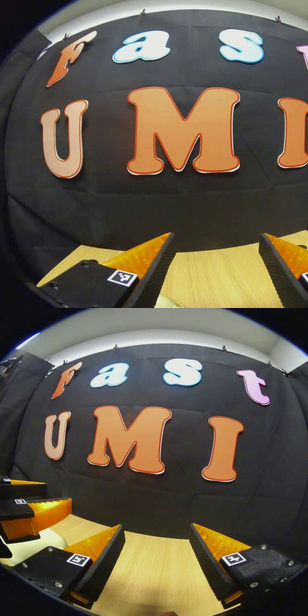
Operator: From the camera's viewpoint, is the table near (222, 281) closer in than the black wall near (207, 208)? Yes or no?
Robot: Yes.
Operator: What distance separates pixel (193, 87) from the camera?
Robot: Pixel (193, 87) sits about 0.539 m away.
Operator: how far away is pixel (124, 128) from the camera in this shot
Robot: It's roughly 0.584 m from the lens.
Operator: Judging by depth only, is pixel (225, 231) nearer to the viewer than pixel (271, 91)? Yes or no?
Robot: No.
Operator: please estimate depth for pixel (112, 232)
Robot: Estimated at 0.631 m.
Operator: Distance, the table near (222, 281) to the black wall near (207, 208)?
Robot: It comes to 0.317 m.
